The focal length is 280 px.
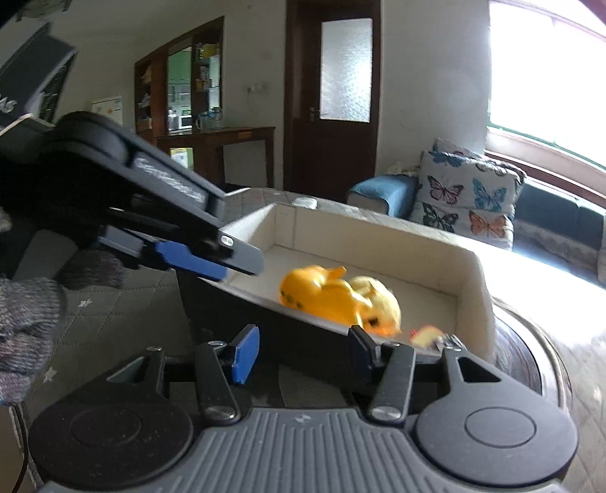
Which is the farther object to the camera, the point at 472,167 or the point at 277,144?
the point at 277,144

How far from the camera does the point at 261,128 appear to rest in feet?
7.10

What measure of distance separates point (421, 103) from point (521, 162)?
883mm

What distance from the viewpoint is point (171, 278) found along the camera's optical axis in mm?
354

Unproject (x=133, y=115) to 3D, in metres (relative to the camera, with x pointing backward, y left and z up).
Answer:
(-3.447, 2.755, 2.426)

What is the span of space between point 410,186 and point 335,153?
3.121ft

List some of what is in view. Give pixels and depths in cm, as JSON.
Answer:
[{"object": "box", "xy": [379, 235], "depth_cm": 34.1}]

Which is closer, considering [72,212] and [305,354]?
[72,212]

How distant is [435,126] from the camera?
155.4 centimetres

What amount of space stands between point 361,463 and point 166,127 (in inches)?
185.15

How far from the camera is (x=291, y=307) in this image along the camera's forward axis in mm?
206

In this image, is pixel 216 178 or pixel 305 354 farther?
pixel 216 178

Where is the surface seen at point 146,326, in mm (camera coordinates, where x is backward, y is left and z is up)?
(-271, 173, -66)

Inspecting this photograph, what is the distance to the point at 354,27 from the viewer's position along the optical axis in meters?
1.68

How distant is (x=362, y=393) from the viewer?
21.5 centimetres

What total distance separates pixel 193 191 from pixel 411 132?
194.6cm

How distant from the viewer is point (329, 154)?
7.343 feet

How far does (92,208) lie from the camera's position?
0.298ft
